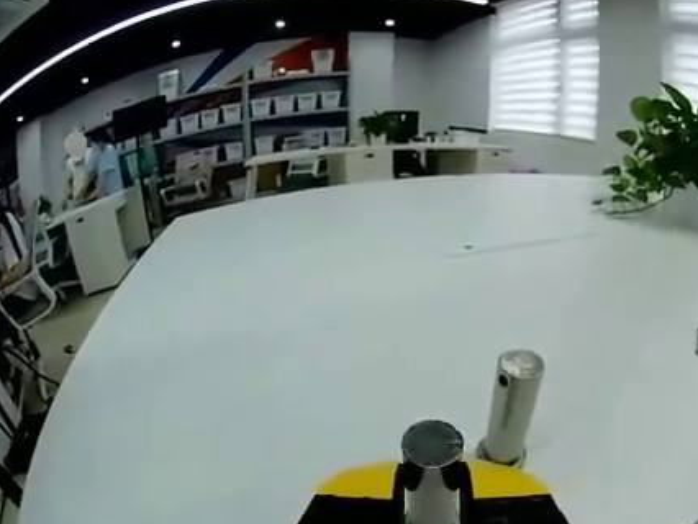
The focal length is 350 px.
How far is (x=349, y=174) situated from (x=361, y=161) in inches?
5.61

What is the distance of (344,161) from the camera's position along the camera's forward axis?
2.799 m

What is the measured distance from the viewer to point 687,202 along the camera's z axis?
0.501 metres

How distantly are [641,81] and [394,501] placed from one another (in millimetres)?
3109

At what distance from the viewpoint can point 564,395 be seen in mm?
173

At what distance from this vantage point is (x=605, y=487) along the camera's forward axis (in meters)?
0.107

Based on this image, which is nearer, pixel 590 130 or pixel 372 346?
pixel 372 346

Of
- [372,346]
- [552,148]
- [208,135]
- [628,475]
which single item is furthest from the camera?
[208,135]

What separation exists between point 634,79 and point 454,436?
10.234 ft

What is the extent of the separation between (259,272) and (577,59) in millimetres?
3452

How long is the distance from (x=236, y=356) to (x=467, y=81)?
16.123 feet

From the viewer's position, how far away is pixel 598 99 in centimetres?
217.6

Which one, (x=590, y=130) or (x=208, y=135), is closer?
(x=590, y=130)

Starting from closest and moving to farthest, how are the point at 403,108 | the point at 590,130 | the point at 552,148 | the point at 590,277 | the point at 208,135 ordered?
the point at 590,277 < the point at 590,130 < the point at 552,148 < the point at 208,135 < the point at 403,108

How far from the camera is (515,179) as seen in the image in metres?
0.971

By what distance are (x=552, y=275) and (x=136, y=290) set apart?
524mm

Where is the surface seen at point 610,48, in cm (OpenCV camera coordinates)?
(200.2, -196.4, 190.3)

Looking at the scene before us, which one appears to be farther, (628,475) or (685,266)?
(685,266)

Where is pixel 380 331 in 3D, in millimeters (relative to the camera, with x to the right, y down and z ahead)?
(25, 55, 268)

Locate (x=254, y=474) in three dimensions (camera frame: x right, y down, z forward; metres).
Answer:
(-0.056, 0.107, 0.154)

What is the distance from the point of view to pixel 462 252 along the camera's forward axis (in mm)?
410

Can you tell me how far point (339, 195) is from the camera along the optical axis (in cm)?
81.0

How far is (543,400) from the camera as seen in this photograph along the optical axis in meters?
0.174
